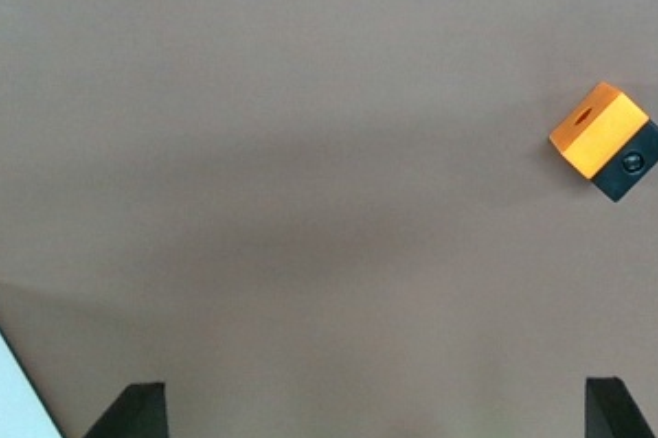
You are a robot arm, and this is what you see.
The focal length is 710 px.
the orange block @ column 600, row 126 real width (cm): 7
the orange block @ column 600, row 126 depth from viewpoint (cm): 59
